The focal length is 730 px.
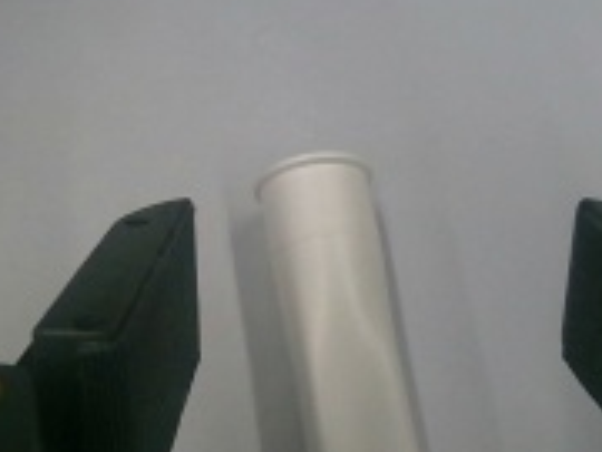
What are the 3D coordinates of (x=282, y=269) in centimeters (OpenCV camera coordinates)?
(-0.4, 0.9, 15.0)

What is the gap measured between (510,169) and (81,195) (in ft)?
0.351

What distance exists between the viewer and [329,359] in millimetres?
139

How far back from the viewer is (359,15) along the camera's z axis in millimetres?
204

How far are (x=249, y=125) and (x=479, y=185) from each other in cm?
6.0

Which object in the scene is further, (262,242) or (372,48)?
(372,48)

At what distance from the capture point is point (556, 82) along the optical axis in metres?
0.201

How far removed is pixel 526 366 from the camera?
0.165 meters

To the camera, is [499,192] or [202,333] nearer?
[202,333]

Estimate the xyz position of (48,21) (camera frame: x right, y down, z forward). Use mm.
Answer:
(-67, -54, 192)

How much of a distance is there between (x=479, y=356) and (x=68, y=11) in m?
0.138

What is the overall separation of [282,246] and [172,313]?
65mm

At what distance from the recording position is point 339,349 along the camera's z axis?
13.9cm

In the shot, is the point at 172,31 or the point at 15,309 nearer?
the point at 15,309

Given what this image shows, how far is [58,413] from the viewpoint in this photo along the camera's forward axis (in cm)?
6.8

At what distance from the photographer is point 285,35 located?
19.8 cm

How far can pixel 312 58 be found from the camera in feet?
0.643

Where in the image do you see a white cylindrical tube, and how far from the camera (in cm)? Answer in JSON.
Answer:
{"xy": [342, 366], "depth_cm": 13.8}
